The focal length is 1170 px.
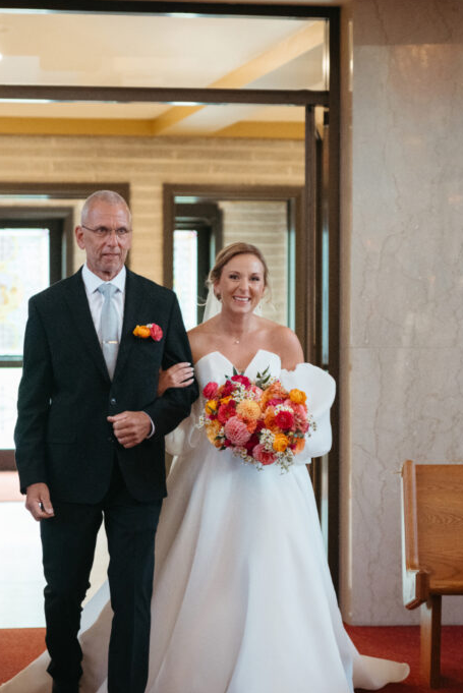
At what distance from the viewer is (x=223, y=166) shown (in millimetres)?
12106

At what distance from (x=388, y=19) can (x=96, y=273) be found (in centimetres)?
310

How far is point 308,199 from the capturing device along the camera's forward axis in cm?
702

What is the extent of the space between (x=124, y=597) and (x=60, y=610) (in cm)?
41

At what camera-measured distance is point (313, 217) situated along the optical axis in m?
7.03

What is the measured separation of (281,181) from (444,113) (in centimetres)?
582

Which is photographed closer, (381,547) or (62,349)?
(62,349)

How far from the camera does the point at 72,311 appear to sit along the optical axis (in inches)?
170

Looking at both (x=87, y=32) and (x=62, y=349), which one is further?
(x=87, y=32)

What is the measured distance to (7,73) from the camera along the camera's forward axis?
673 cm

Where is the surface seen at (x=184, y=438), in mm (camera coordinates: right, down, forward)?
(-192, 375, 4765)

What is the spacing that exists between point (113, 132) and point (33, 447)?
770 cm

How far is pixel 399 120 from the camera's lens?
263 inches

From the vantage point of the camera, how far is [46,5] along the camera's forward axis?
6672 millimetres

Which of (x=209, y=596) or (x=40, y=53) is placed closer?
(x=209, y=596)

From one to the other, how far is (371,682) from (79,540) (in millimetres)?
1593

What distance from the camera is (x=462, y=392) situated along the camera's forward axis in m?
6.70

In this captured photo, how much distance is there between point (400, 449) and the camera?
6657 mm

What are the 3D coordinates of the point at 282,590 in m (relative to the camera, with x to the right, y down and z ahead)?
(0.20, 0.94, 4.45)

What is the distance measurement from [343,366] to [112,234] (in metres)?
2.81

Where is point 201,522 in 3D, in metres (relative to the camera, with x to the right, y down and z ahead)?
(-0.12, 0.70, 4.63)
